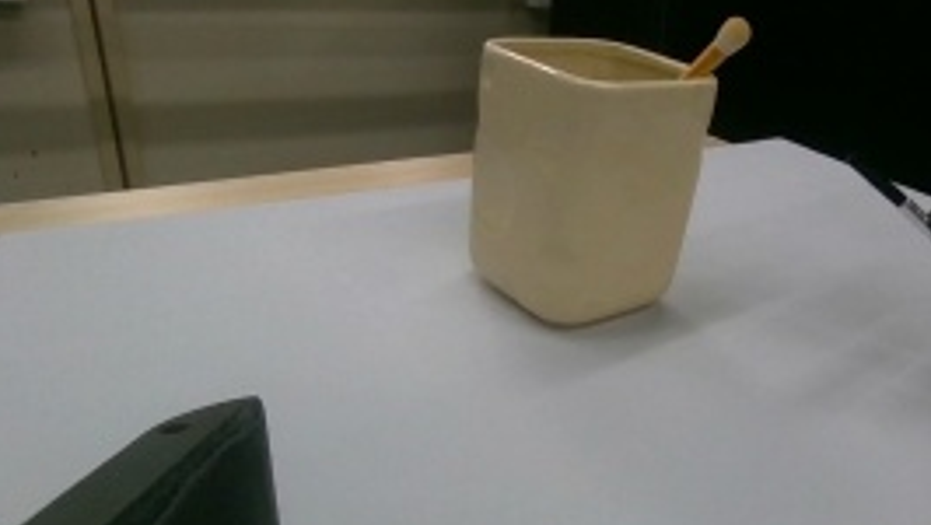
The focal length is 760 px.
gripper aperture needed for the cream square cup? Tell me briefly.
Close to 100 mm.

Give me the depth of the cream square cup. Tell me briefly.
Roughly 291 mm from the viewpoint.

